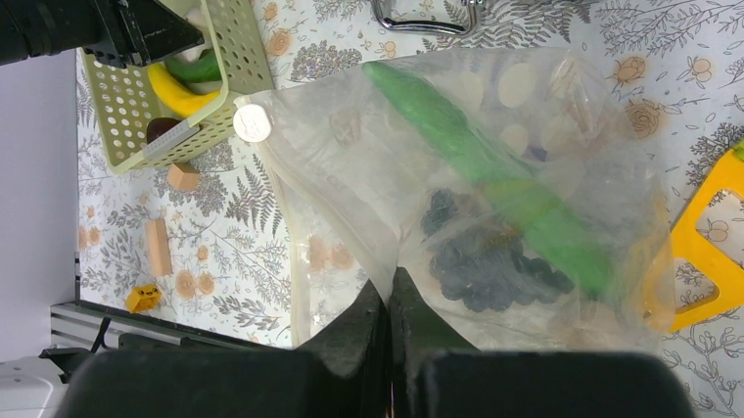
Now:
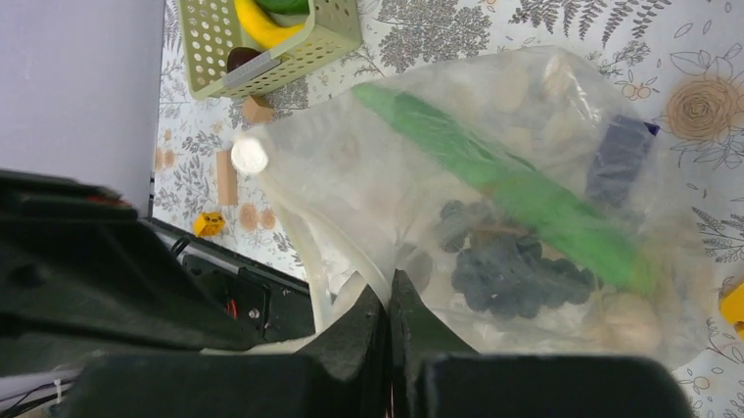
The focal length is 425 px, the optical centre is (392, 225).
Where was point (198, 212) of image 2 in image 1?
[131, 288]
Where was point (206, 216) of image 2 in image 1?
[139, 290]
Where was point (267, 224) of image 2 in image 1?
[206, 289]
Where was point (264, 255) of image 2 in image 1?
[206, 320]
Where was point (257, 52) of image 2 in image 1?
[176, 121]
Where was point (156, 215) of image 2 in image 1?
[84, 297]
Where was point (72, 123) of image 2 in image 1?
out of view
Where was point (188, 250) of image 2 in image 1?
[122, 328]
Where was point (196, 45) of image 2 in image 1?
[112, 120]
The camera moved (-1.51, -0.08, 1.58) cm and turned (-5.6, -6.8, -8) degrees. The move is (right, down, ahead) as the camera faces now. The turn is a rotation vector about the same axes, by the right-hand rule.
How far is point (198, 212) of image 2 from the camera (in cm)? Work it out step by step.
Match in image 1: (131, 288)
Lens distortion: small
Corrected for the turn = (131, 288) rotated by (5.6, 6.8, 8) degrees = (194, 213)
Disparity in x = 194 - 198 = -4 px, too small to triangulate
Estimated depth ≈ 64.4 cm
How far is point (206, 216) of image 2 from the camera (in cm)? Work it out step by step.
Match in image 1: (139, 290)
Lens distortion: small
Corrected for the turn = (139, 290) rotated by (5.6, 6.8, 8) degrees = (201, 215)
Disparity in x = 201 - 206 = -5 px, too small to triangulate
Estimated depth ≈ 59.7 cm
